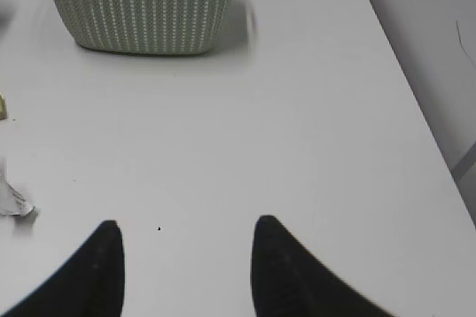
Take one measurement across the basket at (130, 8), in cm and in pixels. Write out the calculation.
Actual span ≈ 18.1 cm
Edges: (58, 9), (227, 9)
Span in pixels = 227 - 58 = 169 px
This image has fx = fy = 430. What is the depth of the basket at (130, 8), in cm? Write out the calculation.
Distance from the camera = focal length · actual span / span in pixels = 430 · 18.1 / 169 = 46.1 cm
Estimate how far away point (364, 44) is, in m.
0.532
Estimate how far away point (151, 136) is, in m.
0.435
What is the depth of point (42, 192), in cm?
39.2
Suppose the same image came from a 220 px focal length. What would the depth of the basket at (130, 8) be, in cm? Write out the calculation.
Distance from the camera = focal length · actual span / span in pixels = 220 · 18.1 / 169 = 23.6 cm
